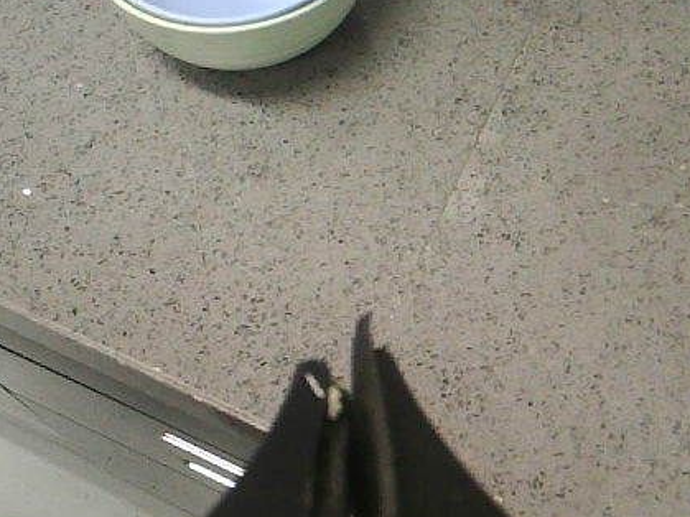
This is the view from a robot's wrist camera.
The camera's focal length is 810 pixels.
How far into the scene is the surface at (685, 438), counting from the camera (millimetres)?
approximately 301mm
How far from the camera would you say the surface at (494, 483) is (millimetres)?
approximately 297mm
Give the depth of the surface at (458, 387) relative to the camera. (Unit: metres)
approximately 0.314m
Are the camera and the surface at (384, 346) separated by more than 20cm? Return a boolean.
true
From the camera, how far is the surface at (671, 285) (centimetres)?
approximately 32.9cm
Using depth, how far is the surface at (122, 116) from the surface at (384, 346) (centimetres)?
approximately 17.0cm
